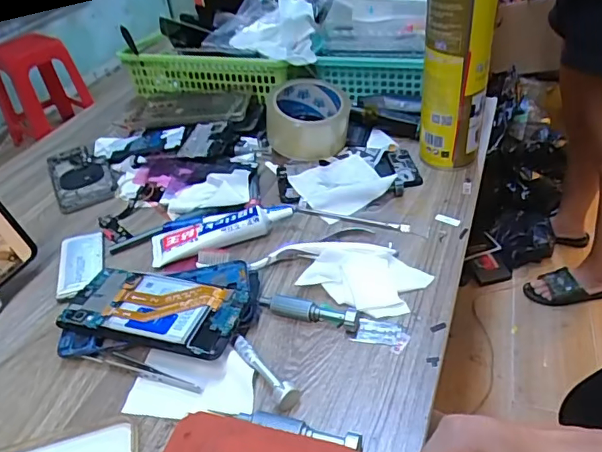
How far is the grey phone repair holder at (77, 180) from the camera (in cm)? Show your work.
Edge pixels: (54, 195), (114, 173)
Actual span parallel to the image plane ~ 8.1 cm
Span in the image = sqrt((114 - 54)**2 + (195 - 173)**2) = 64 px
Focal length ~ 510 px
Distance from the camera = focal length * actual span / span in the image = 510 * 8.1 / 64 = 64.5 cm
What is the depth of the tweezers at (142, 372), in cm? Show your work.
Edge pixels: (82, 355), (199, 393)
Actual span parallel to the image plane ~ 9.5 cm
Span in the image = sqrt((199 - 82)**2 + (393 - 355)**2) = 123 px
Distance from the camera = focal length * actual span / span in the image = 510 * 9.5 / 123 = 39.4 cm
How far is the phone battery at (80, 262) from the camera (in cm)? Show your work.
Edge pixels: (78, 235), (71, 298)
Actual span parallel to the image plane ~ 6.2 cm
Span in the image = sqrt((78 - 71)**2 + (298 - 235)**2) = 63 px
Distance from the camera = focal length * actual span / span in the image = 510 * 6.2 / 63 = 50.2 cm
